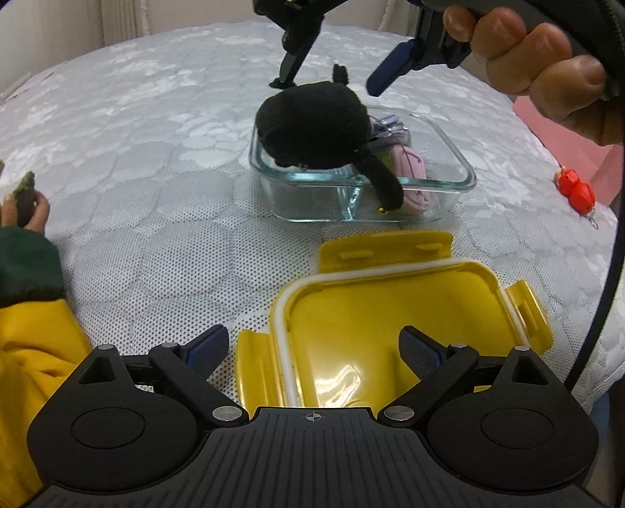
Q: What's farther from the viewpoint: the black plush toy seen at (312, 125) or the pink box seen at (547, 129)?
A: pink box
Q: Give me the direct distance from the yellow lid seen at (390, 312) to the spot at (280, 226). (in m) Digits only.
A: 0.110
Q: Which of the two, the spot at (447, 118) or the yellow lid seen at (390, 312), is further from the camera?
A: spot at (447, 118)
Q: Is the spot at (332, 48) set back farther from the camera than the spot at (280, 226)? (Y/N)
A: Y
